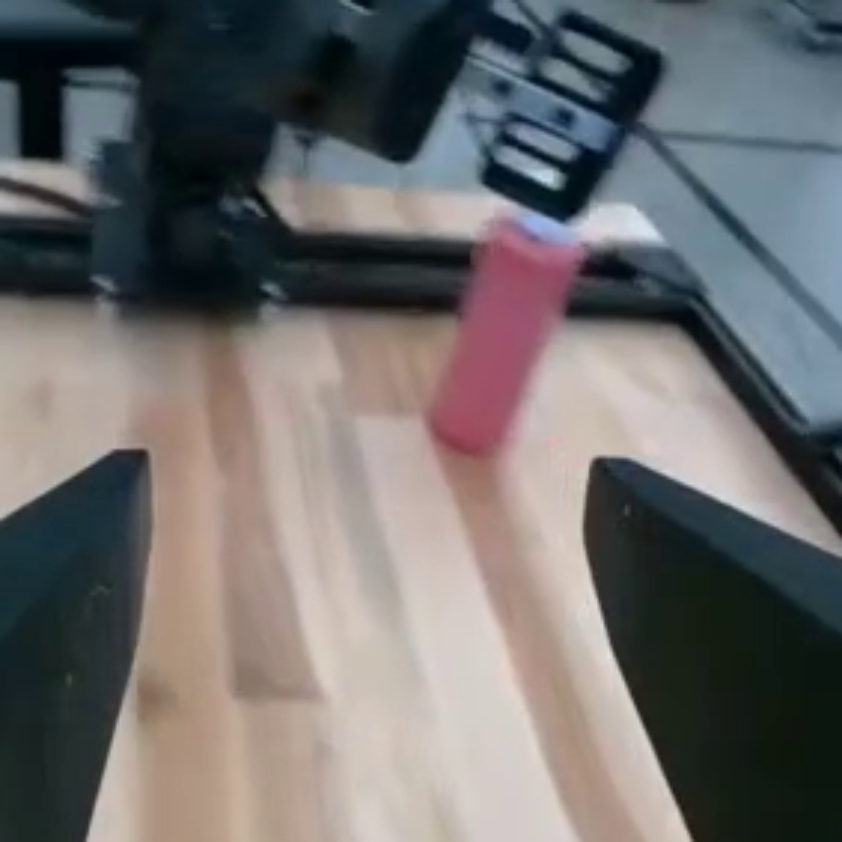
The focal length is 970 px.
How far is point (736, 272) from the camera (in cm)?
268.0
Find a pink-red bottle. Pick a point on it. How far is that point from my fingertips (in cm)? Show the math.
Where the fingertips would meet: pixel (374, 494), depth: about 10.9 cm
Pink-red bottle: pixel (510, 331), depth: about 51.5 cm
Ahead = object depth - fingertip depth = 51.5 - 10.9 = 40.6 cm
Right of the fingertips: about 11.2 cm
Down from the fingertips: about -1.7 cm
Total distance = sqrt(ahead^2 + right^2 + down^2) = sqrt(40.6^2 + 11.2^2 + (-1.7)^2) = 42.2 cm
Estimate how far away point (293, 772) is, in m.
0.390
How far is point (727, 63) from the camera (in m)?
4.104
